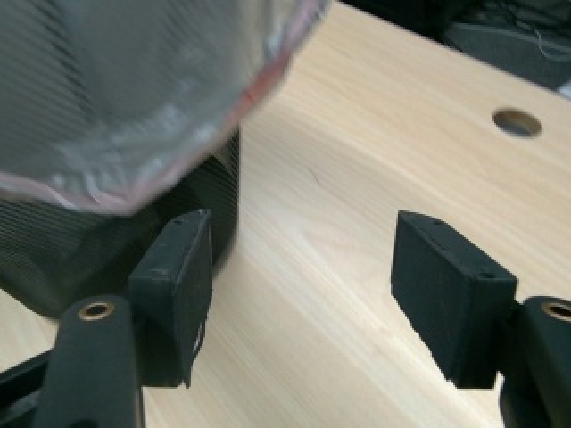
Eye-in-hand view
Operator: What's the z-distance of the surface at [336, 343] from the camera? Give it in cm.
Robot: I'd estimate 27.0 cm.
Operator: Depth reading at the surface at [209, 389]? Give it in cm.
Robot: I'd say 24.8 cm.
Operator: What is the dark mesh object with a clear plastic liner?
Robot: A mesh waste bin
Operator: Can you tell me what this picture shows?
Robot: A robot gripper's two black fingers are open over a light wooden surface, next to a black mesh bin lined with a clear plastic bag.
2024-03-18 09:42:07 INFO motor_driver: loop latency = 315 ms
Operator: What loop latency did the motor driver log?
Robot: 315 ms
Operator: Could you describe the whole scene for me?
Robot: Two black gripper fingers reach in from the lower left and lower right over a pale wood-grain tabletop, with nothing held between them. A dark mesh bin with a clear plastic liner fills the upper left. The tabletop has a round hole toward the right, and a dark area with some cables is visible beyond its edge.
